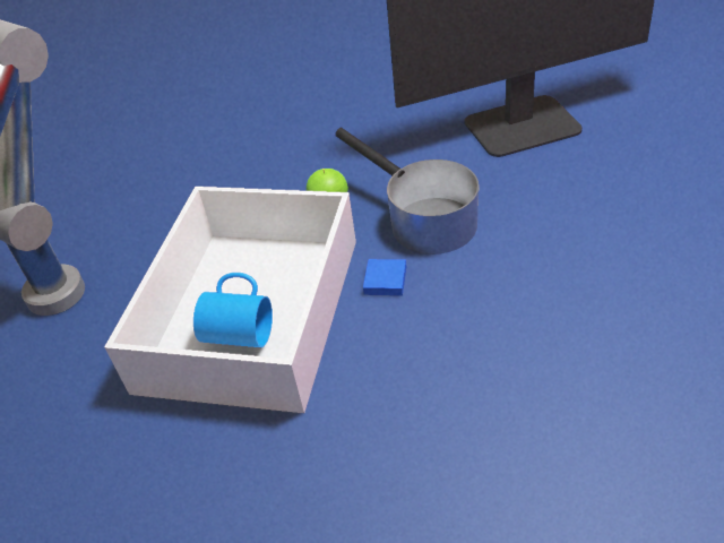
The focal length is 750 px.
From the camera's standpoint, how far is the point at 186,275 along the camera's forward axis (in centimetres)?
139.6

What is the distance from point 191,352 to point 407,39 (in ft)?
2.397

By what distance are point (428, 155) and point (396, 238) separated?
27.9 centimetres

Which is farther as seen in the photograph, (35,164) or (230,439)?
(35,164)

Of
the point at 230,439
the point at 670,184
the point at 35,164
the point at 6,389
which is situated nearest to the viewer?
the point at 230,439

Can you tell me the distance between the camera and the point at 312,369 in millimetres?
1207

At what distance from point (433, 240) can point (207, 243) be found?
1.465 ft

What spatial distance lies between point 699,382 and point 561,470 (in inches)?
10.52

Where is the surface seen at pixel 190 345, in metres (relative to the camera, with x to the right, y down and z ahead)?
(-0.295, 0.128, 1.299)

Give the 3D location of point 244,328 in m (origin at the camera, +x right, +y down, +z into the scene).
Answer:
(-0.190, 0.093, 1.224)

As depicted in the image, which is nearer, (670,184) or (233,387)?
(233,387)

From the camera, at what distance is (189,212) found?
1393mm

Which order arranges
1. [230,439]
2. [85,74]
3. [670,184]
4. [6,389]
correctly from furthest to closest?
[85,74] → [670,184] → [6,389] → [230,439]

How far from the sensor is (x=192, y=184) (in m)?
1.644

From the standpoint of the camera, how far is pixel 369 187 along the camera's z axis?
1572 mm

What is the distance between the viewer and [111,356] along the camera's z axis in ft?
3.841

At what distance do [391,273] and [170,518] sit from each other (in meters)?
0.554

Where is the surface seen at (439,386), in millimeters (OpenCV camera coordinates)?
(122, 181, 1185)

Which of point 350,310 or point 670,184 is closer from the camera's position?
point 350,310

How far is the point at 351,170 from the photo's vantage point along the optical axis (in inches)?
63.83

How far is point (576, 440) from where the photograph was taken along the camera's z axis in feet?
3.576

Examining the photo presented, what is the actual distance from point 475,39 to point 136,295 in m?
0.815

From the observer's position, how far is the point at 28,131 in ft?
4.047
